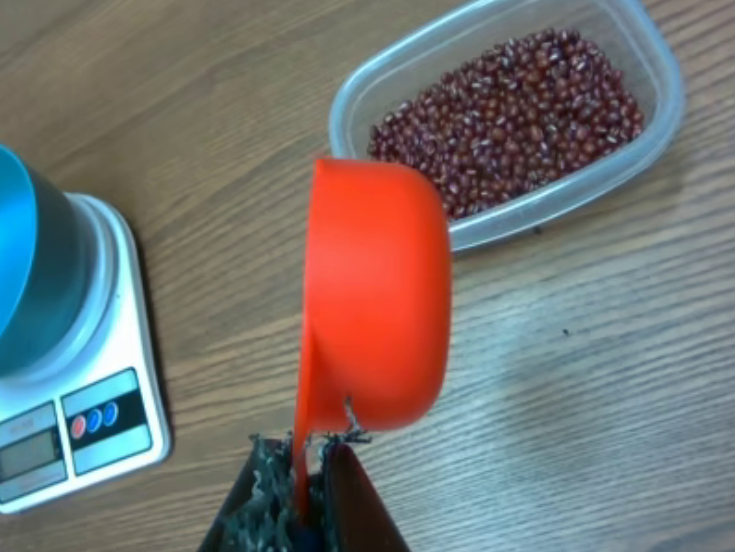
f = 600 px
estimated depth of the point at (611,50):
30.5 centimetres
closest to lens, the point at (498,302) or the point at (21,278):
the point at (498,302)
distance camera to the point at (137,112):
48.1 centimetres
estimated depth of the point at (293,358):
37.5 centimetres
the point at (4,295) depth from viewpoint:
42.3 centimetres
